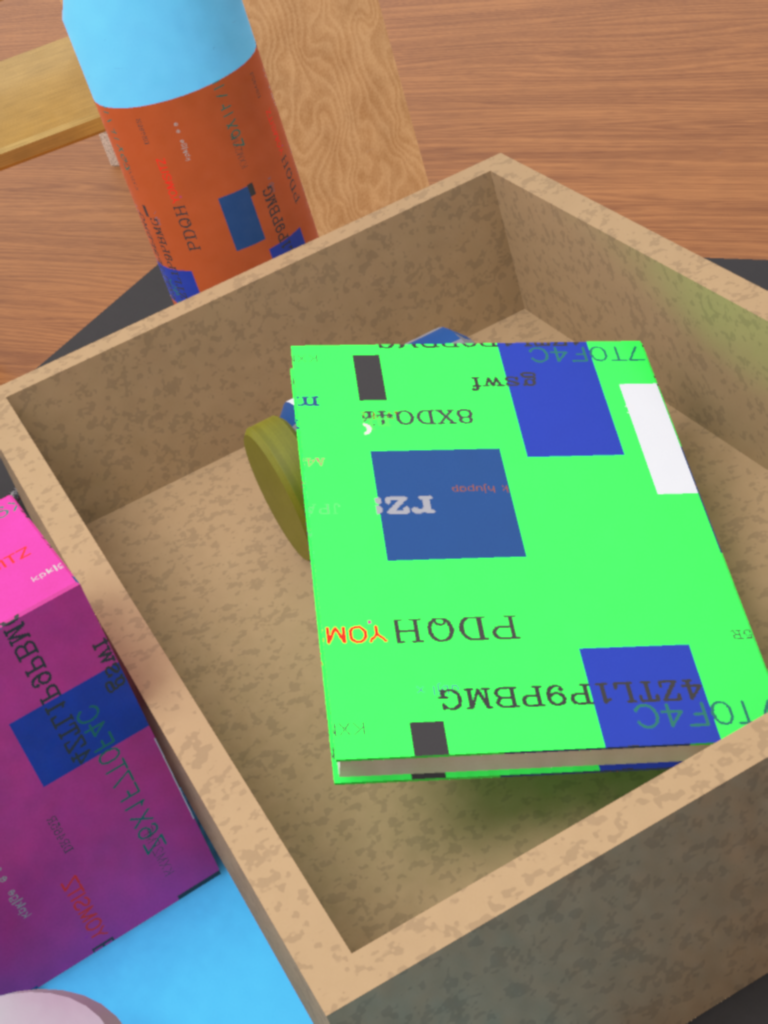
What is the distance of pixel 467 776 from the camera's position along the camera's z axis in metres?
0.460

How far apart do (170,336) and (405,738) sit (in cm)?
28.3

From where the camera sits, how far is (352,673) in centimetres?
47.3

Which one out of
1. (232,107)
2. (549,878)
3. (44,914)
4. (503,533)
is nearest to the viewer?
(549,878)

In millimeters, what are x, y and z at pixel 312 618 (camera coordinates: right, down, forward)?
(-27, 40, 605)

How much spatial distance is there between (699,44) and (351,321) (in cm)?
250.4

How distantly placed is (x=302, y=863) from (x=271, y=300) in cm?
27.9

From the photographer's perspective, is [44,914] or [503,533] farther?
[503,533]

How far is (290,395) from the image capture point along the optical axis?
71.9 centimetres

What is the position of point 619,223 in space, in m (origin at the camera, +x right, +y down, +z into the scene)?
(0.094, -0.115, 0.638)

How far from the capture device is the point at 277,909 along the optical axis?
1.294 ft

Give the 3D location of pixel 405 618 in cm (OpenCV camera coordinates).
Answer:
(0.7, 3.3, 49.1)

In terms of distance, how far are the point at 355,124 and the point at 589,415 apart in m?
1.763

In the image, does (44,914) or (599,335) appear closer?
(44,914)

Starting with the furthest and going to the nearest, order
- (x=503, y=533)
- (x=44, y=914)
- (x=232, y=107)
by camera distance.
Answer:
(x=232, y=107) → (x=503, y=533) → (x=44, y=914)

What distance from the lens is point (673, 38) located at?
3.069 metres

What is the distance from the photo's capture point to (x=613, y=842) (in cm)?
38.3

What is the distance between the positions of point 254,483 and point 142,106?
0.549ft

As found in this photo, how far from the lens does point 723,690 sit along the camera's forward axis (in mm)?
477

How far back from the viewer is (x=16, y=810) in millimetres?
465

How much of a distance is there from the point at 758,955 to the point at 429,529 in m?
0.171

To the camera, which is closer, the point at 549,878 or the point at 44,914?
the point at 549,878

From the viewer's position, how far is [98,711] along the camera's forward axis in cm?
46.6
